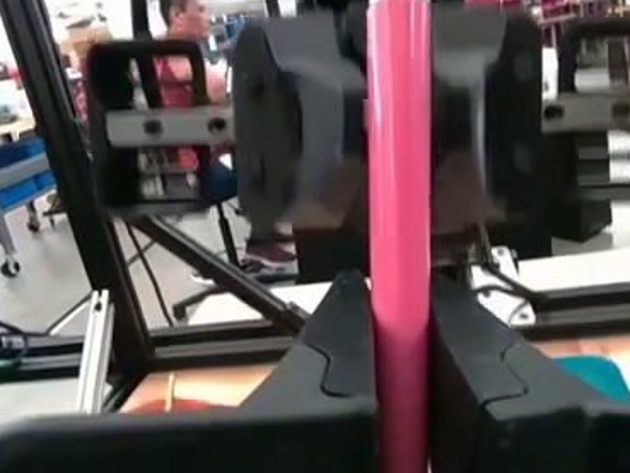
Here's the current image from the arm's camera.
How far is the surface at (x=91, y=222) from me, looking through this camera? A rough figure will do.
I'd say 60 cm.

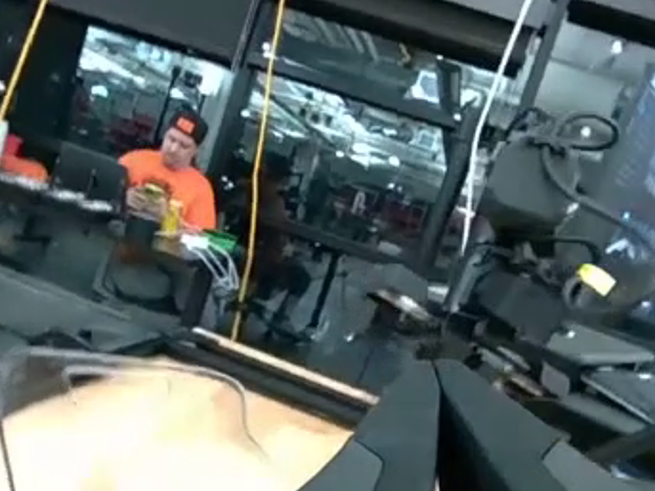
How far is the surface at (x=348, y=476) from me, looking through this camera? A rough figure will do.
I'd say 6 cm.

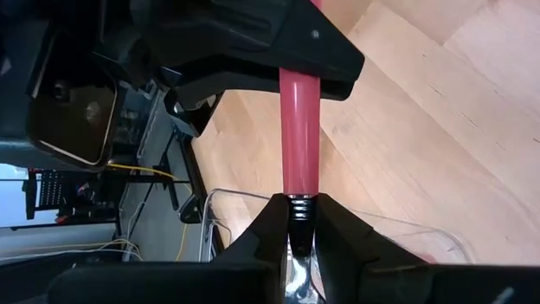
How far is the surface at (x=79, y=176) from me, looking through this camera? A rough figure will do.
I'd say 202 cm.

